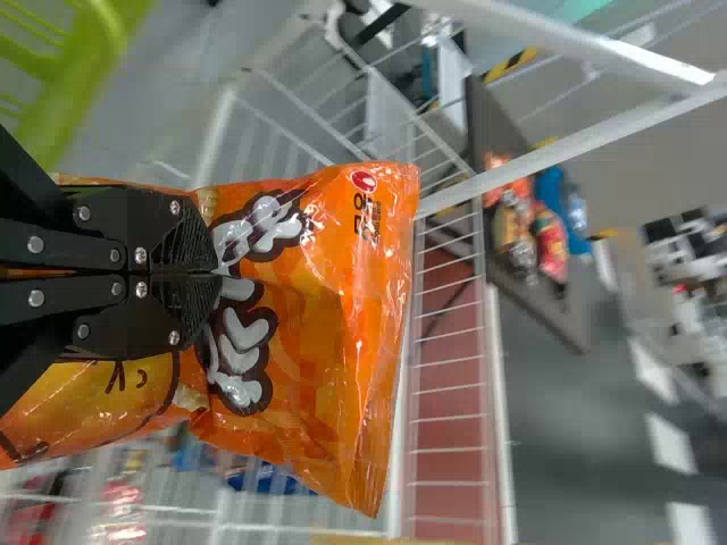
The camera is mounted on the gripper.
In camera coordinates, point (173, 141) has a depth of 47.2 centimetres.
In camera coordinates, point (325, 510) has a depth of 39.4 centimetres.
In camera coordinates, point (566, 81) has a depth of 181.2 centimetres.
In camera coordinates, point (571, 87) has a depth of 181.2 centimetres.
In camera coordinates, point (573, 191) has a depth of 173.3 centimetres.
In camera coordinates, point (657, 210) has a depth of 209.3 centimetres.
